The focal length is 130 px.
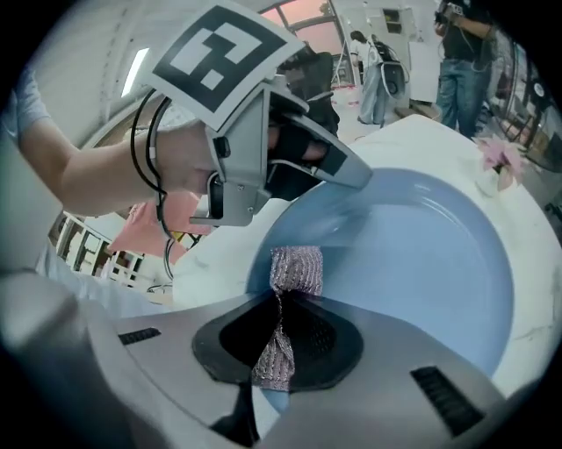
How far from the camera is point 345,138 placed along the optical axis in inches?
59.19

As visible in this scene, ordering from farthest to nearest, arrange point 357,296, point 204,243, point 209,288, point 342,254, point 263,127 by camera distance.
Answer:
point 204,243 > point 209,288 > point 342,254 > point 357,296 > point 263,127

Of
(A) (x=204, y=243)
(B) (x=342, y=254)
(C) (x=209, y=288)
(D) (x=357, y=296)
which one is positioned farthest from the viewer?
(A) (x=204, y=243)

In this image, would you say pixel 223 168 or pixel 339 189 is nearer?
pixel 223 168

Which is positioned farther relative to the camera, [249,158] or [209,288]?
[209,288]

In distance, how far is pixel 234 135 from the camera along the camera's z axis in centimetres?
7.1

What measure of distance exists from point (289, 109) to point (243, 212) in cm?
9.6

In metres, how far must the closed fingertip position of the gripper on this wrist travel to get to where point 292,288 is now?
0.026

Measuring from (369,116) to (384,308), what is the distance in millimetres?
2521

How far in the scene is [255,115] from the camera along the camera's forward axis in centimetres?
6.5

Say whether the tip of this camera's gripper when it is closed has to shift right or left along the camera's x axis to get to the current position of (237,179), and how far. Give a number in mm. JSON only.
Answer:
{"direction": "left", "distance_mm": 26}

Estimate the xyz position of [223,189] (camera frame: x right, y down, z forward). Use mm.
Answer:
(-53, -34, 112)

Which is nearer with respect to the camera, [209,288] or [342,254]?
[342,254]

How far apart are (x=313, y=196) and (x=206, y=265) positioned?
0.191m

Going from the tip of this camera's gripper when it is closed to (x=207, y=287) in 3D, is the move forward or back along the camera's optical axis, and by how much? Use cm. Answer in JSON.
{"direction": "forward", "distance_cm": 6.5}

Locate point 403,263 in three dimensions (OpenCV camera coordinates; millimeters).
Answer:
(119, 36, 100)

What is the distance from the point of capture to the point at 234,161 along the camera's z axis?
82 millimetres

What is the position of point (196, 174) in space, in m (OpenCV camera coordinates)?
(-0.076, -0.046, 0.101)

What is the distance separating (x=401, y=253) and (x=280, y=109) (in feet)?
0.545

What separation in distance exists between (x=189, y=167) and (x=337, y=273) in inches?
6.68

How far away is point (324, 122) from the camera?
847mm

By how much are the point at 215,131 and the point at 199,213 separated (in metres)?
0.084

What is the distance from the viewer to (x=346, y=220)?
0.143 metres

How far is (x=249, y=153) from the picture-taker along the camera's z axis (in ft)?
0.262

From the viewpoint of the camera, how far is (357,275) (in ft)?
0.375

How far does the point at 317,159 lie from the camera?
0.106 meters

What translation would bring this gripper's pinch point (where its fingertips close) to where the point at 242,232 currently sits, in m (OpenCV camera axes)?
(-0.054, -0.044, 0.094)
